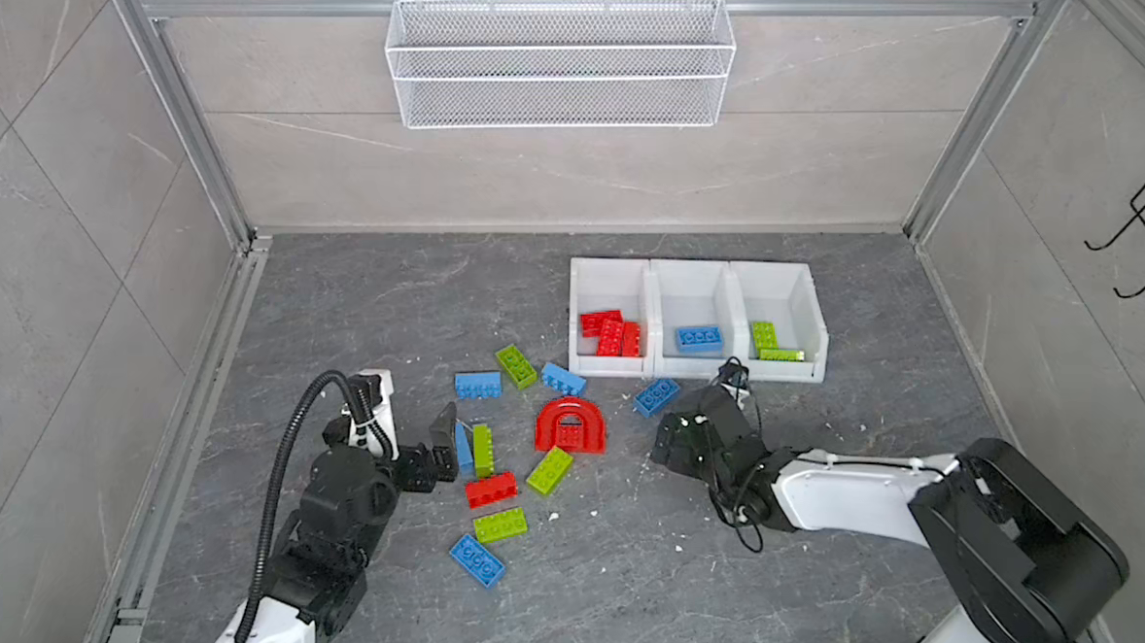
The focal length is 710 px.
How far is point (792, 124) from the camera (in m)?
1.101
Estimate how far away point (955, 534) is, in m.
0.472
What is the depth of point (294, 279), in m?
1.169
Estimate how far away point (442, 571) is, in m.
0.867
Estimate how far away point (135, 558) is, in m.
0.926
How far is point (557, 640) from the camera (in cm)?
81.6
